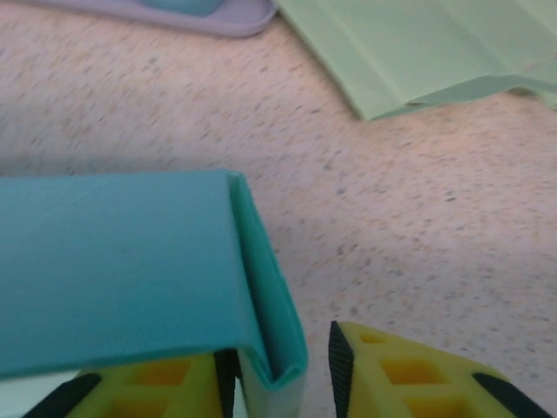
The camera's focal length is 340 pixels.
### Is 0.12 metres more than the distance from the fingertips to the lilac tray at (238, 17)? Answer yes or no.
No

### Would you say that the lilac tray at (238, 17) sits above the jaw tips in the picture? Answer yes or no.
Yes

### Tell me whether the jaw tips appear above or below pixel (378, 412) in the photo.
Above

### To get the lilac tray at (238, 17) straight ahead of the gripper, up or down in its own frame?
Up

